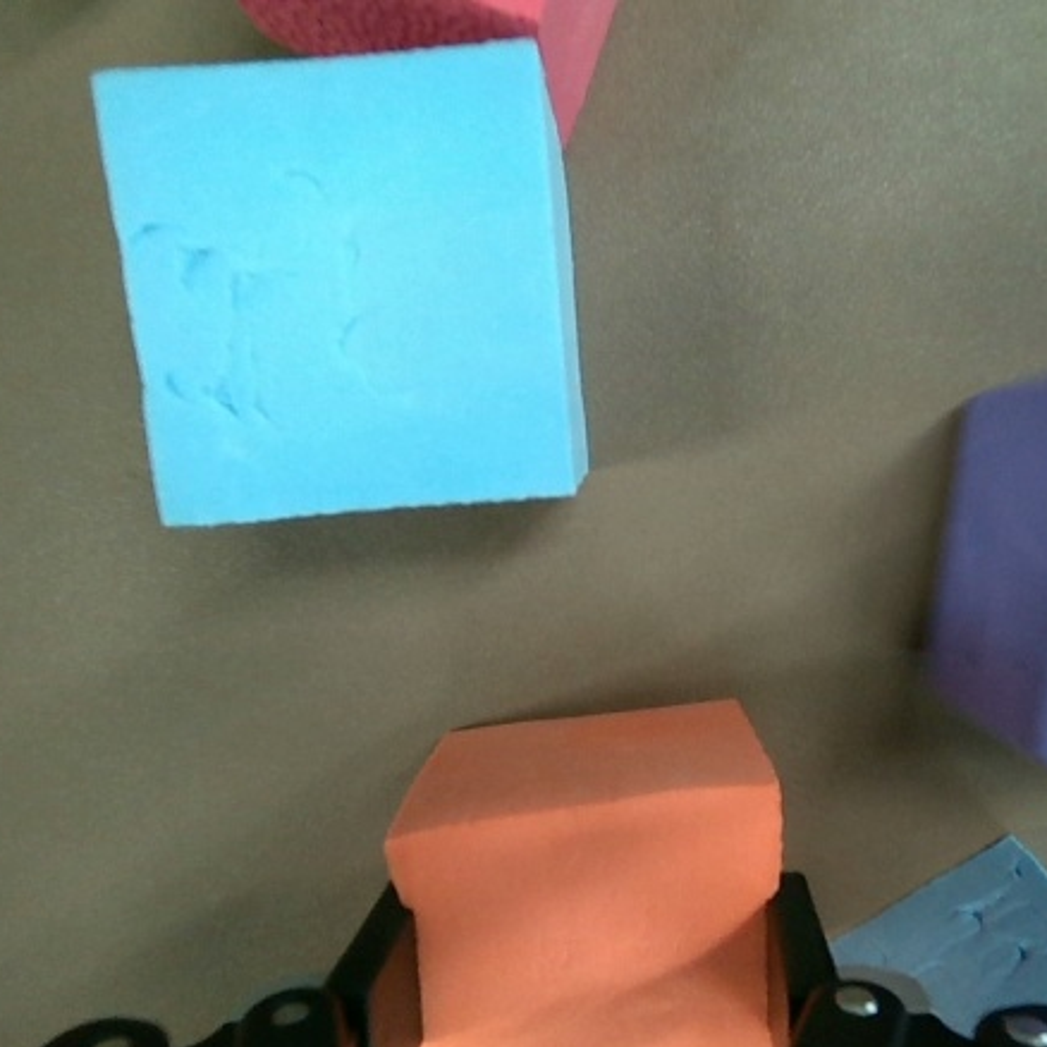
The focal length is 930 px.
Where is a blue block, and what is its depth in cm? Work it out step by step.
Pixel: (343, 228)
Opposite edges: (323, 61), (359, 507)
Size in the image = sqrt((359 - 323)**2 + (507 - 61)**2) = 447 px
Real size ~ 6.0 cm
Depth = focal length * real size / size in the image = 930 * 6.0 / 447 = 12.5 cm
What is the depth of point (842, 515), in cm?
19.3
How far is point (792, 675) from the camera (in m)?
0.197
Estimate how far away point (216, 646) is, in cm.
19.2
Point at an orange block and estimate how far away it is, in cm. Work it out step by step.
Pixel: (586, 861)
Opposite edges: (417, 925), (763, 925)
Size in the image = 763 - 417 = 346 px
Real size ~ 5.4 cm
Depth = focal length * real size / size in the image = 930 * 5.4 / 346 = 14.5 cm
